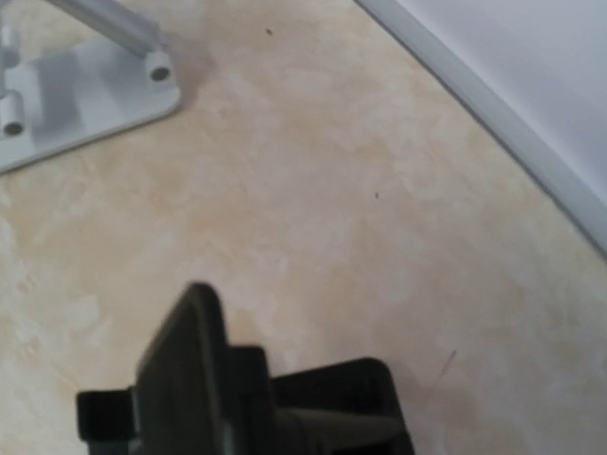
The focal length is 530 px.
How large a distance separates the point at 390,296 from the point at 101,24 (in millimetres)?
170

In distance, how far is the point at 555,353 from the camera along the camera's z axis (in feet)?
0.651

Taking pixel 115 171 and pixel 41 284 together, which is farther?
pixel 115 171

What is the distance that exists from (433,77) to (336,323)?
0.455 ft

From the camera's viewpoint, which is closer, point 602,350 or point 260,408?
point 260,408

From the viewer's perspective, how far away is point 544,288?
0.211 meters

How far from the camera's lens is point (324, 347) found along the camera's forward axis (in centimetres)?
20.1

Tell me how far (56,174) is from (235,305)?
11.1 centimetres

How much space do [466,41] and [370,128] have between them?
0.279 ft

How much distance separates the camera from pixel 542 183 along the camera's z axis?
0.241m

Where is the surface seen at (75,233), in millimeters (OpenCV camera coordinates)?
(-101, 3, 223)

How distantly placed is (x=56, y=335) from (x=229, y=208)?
3.58 inches

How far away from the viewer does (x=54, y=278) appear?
21.4cm

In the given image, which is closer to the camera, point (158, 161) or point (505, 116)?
point (158, 161)

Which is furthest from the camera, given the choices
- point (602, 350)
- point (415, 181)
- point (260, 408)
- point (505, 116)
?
point (505, 116)

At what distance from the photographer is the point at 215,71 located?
26.4 centimetres

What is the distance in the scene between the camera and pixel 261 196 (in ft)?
0.756

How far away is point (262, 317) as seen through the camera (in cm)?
20.7

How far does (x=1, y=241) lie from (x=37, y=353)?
5.8 cm

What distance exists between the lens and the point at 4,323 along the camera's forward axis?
204 millimetres

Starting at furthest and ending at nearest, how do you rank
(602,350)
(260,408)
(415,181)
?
1. (415,181)
2. (602,350)
3. (260,408)

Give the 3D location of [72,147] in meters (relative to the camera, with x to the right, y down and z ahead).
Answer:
(-0.113, -0.039, 0.244)

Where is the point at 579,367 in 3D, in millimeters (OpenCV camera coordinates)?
(112, 57, 196)
